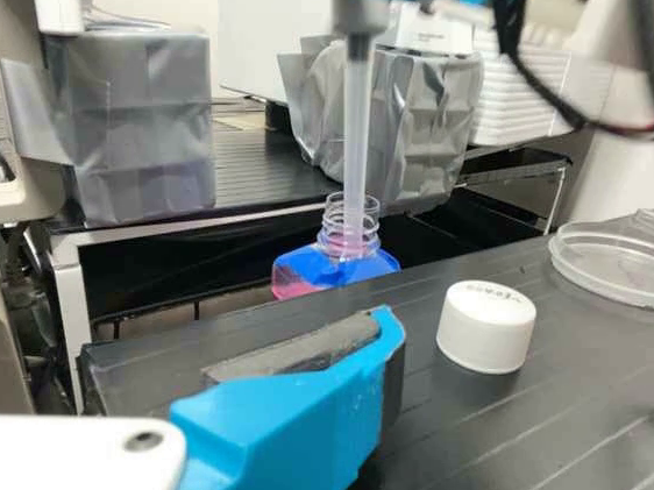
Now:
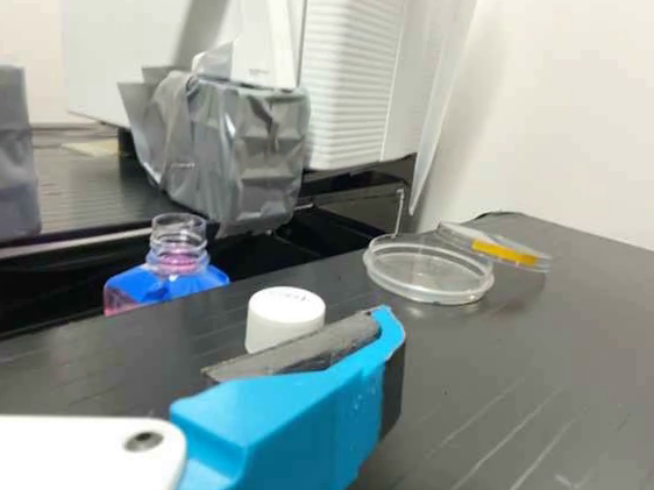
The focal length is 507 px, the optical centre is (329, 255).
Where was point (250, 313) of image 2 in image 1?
[448, 308]
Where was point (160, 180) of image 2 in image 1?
[313, 156]
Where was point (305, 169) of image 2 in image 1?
[469, 145]
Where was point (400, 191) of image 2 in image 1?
[562, 170]
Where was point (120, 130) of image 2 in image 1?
[268, 104]
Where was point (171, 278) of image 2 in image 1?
[341, 261]
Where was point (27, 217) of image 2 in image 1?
[204, 191]
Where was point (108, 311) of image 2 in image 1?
[276, 290]
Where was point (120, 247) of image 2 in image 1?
[280, 223]
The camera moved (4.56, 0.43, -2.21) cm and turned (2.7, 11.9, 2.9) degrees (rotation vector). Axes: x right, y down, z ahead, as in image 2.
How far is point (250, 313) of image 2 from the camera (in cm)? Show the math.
Same point in image 1: (448, 308)
Lens distortion: small
With the camera's turn undone = (448, 308) rotated by (-2.7, -11.9, -2.9) degrees = (344, 327)
Shift in x = 344 - 250 = 94 px
Pixels from centre = 344 - 329 = 15 px
Depth = (focal length × move right - pixels from centre × move ahead) / shift = (507 × 4.56 - 15 × (-2.21)) / 94 = (2311.92 - (-33.15)) / 94 = 2345.07 / 94 = 24.9 cm
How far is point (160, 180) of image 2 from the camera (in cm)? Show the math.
Same point in image 1: (313, 156)
Lens distortion: small
With the camera's turn undone = (313, 156) rotated by (-2.7, -11.9, -2.9) degrees = (201, 182)
Shift in x = 201 - 160 = 41 px
Pixels from centre = 201 - 329 = -128 px
Depth = (focal length × move right - pixels from centre × move ahead) / shift = (507 × 4.56 - (-128) × (-2.21)) / 41 = (2311.92 - 282.88) / 41 = 2029.04 / 41 = 49.5 cm
